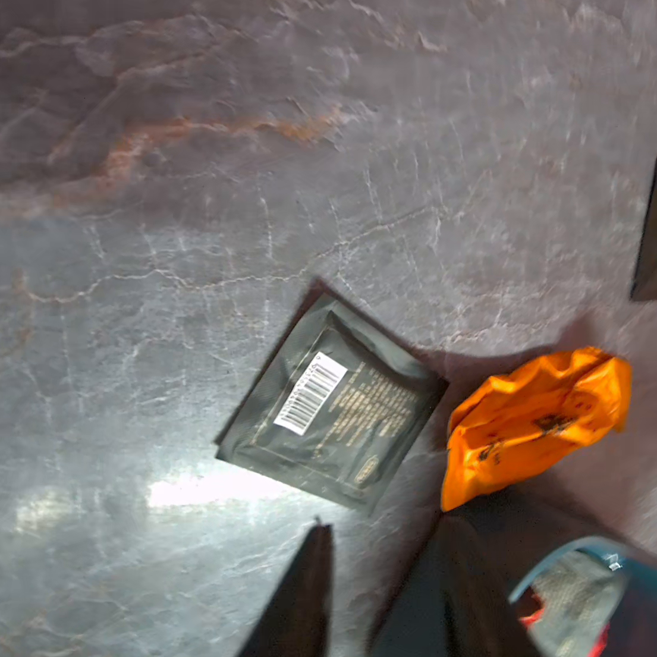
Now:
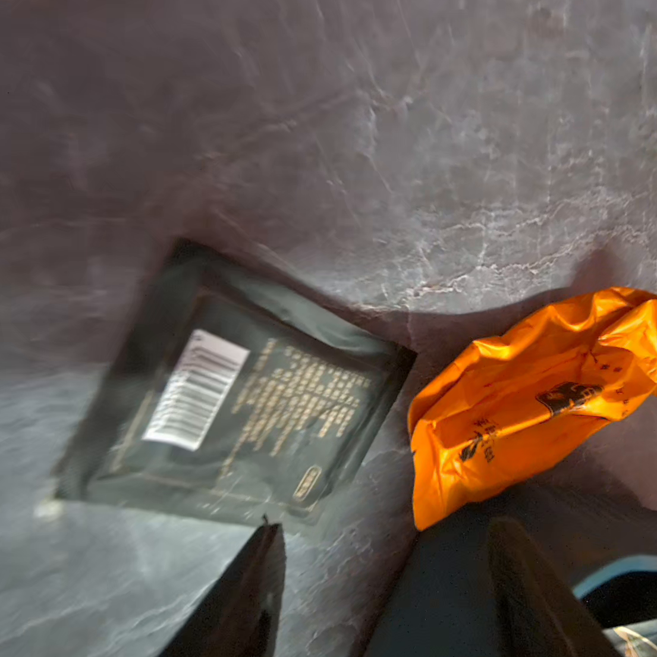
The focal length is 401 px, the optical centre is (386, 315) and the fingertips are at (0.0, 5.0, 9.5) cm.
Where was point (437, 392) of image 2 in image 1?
[467, 409]
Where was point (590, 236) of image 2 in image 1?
[573, 308]
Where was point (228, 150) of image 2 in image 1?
[353, 240]
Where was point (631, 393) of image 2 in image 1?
[597, 426]
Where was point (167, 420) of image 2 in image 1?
[289, 411]
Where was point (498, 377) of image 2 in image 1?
[504, 404]
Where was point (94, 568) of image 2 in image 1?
[222, 514]
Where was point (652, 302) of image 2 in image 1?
[614, 359]
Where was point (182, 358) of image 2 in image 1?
[306, 370]
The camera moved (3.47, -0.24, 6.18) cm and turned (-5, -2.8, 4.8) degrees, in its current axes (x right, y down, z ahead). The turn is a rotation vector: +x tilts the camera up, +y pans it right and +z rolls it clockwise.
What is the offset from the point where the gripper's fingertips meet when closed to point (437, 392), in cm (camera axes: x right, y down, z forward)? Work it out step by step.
Match in image 1: (467, 409)
Lens distortion: small
With the camera's turn undone = (467, 409) rotated by (5, 2.8, -4.8) degrees = (492, 366)
Disparity in x = 492 - 437 = 55 px
Pixels from centre = 492 - 386 = 106 px
Depth = (focal length * move right - pixels from centre * move ahead) / disparity = (401 * 3.47 - 106 * 6.18) / 55 = (1391.47 - 655.08) / 55 = 736.39 / 55 = 13.4 cm
Right of the camera ~ 1.7 cm
Down from the camera ~ 2.4 cm
Offset = (right, down, depth) - fingertips = (1.7, 2.4, 13.4) - (0.0, 5.0, 9.5) = (1.7, -2.6, 3.9) cm
Between the fingers? no
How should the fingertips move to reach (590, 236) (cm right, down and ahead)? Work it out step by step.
Match in image 1: (573, 308)
Lens distortion: small, but non-square pixels can throw off triangulation
Depth by eye ~ 18.2 cm
Right of the camera ~ 9.3 cm
Down from the camera ~ -3.4 cm
Offset = (right, down, depth) - fingertips = (9.3, -3.4, 18.2) - (0.0, 5.0, 9.5) = (9.3, -8.4, 8.7) cm
Between the fingers? no
